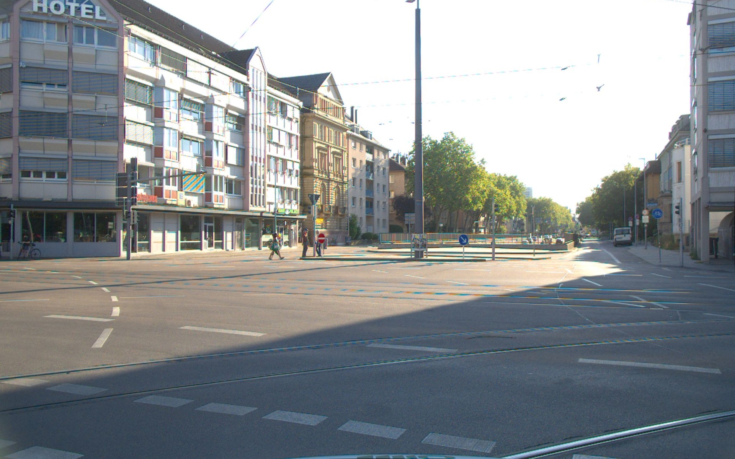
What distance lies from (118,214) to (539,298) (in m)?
38.0

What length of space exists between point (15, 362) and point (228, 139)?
53.1 metres

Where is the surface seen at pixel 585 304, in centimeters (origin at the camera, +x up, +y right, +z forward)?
(-165, 465, 1358)

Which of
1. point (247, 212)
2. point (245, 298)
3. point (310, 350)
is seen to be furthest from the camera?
point (247, 212)

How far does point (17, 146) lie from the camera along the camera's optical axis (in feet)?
138

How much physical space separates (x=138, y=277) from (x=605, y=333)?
680 inches

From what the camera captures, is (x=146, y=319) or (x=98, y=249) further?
(x=98, y=249)

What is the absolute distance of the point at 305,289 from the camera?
17.2 m

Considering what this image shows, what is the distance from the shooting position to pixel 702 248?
114ft

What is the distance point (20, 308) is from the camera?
40.9 feet

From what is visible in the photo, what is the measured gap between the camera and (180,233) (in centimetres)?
5166

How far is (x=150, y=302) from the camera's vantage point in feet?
43.9

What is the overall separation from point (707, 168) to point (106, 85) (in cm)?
3971

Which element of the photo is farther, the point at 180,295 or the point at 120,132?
the point at 120,132

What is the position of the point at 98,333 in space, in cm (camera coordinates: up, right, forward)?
(-154, -413, 930)

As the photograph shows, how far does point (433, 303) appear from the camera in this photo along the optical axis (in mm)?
13320

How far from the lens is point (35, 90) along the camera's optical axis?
42785 mm

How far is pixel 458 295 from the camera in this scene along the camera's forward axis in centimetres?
1533

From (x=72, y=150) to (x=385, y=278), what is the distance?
31.8 metres

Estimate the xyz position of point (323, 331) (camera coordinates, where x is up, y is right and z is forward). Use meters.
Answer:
(-1.57, -0.78, 9.59)

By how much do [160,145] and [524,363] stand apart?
4653cm

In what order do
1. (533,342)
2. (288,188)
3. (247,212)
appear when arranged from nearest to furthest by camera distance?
(533,342) < (247,212) < (288,188)

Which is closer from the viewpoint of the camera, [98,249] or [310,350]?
[310,350]
